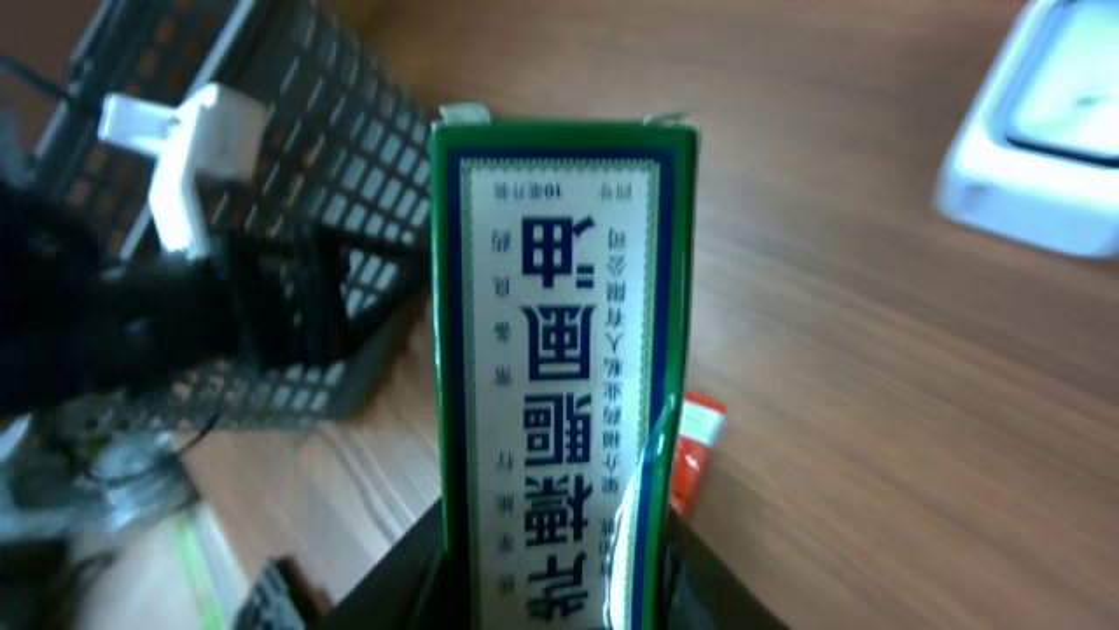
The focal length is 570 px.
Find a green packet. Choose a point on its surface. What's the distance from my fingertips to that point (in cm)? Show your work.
Where the fingertips would meet: at (552, 522), depth ≈ 9.5 cm
Green packet: at (562, 193), depth ≈ 6.8 cm
Ahead = object depth − fingertip depth = 6.8 − 9.5 = -2.7 cm
Right of the fingertips ≈ 0.1 cm
Down from the fingertips ≈ -4.9 cm
Straight-line distance = √(ahead² + right² + down²) = √((-2.7)² + 0.1² + (-4.9)²) = 5.6 cm
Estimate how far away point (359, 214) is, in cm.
50.6
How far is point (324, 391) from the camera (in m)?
0.567
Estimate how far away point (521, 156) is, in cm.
6.7
